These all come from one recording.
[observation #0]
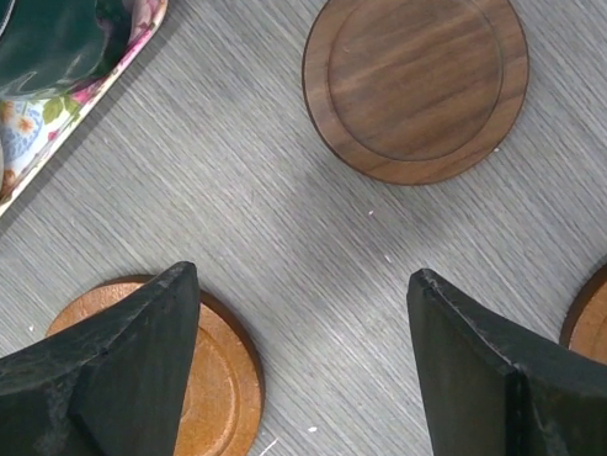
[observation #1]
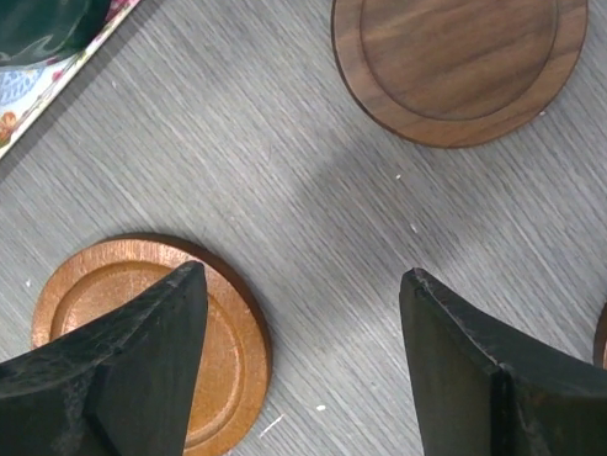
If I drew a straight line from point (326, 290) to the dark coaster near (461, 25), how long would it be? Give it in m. ~0.11 metres.
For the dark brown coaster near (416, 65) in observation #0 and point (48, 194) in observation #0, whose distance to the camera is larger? Point (48, 194) in observation #0.
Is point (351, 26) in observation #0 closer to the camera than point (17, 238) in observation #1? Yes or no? Yes.
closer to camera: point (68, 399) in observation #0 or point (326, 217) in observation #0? Point (68, 399) in observation #0.
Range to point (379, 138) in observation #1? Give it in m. ~0.21 metres.
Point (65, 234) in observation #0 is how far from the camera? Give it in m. ~0.25 metres.
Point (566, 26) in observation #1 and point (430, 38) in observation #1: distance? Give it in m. ~0.05 metres.
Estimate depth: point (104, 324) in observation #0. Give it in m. ~0.10 metres.
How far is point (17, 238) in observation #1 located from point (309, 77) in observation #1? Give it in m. ~0.15 metres.
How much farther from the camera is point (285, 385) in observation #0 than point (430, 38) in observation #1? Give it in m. 0.06 metres.
